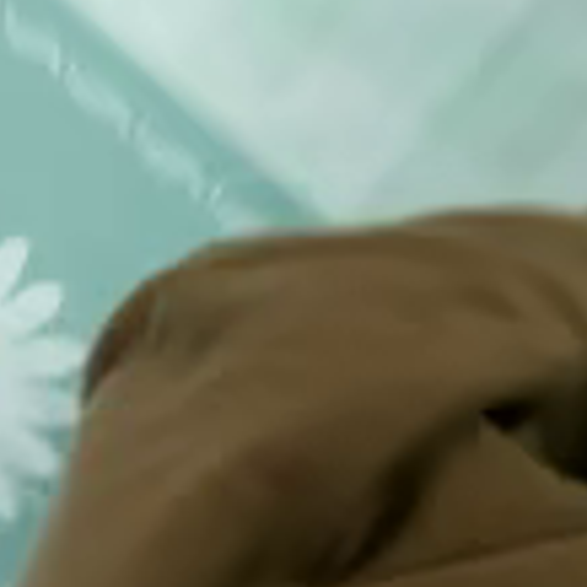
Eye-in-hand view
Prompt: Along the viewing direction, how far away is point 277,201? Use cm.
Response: 40.9 centimeters, roughly.

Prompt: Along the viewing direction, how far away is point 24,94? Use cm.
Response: 45.1 centimeters, roughly.

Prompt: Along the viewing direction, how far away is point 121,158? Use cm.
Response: 43.2 centimeters, roughly.

